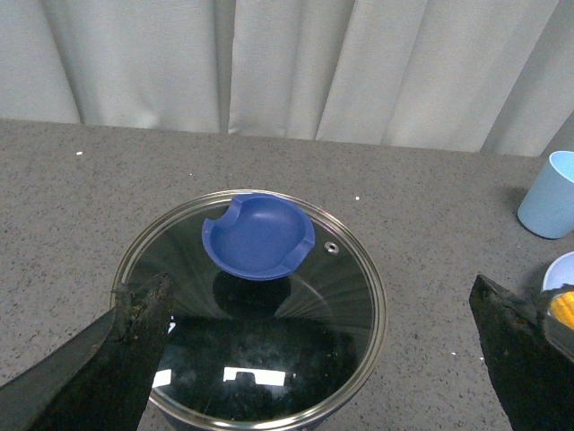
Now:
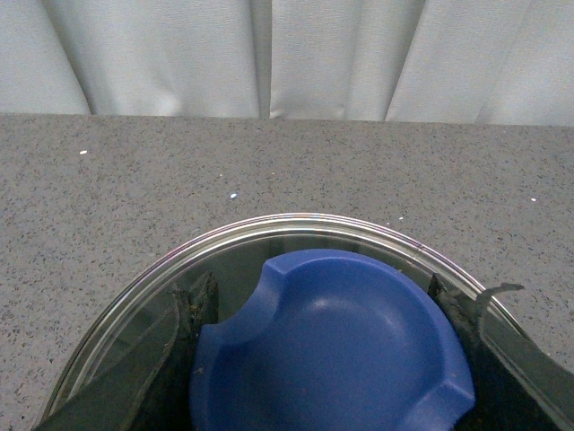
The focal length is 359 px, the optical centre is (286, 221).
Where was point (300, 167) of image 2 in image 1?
[250, 170]
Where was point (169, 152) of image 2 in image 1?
[149, 156]
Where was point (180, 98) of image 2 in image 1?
[158, 115]
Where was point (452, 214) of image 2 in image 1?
[355, 205]
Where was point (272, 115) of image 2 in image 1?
[230, 132]
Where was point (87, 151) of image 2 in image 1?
[82, 152]
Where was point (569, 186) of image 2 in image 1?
[436, 189]
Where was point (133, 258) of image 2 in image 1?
[127, 229]
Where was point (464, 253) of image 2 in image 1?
[360, 230]
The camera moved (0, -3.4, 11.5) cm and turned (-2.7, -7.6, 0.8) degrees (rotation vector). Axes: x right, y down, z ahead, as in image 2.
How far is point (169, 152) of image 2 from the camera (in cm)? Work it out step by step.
Same point in image 1: (149, 156)
Lens distortion: small
Without the rotation = (149, 156) rotated by (2.7, 7.6, -0.8) degrees = (199, 143)
Shift in x = 199 - 169 = 30 px
Pixels from centre = 199 - 286 = -87 px
Depth = (focal length · move right - pixels from centre · move ahead) / shift = (359 · 0 - (-87) · 11.5) / 30 = (0 - (-1000.5)) / 30 = 1000.5 / 30 = 33.4 cm
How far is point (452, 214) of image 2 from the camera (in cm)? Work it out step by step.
Same point in image 1: (355, 205)
Lens distortion: small
Without the rotation = (355, 205) rotated by (2.7, 7.6, -0.8) degrees = (406, 186)
Shift in x = 406 - 452 = -46 px
Pixels from centre = 406 - 286 = 120 px
Depth = (focal length · move right - pixels from centre · move ahead) / shift = (359 · 0 - 120 · 11.5) / (-46) = (0 - 1380) / (-46) = -1380 / (-46) = 30.0 cm
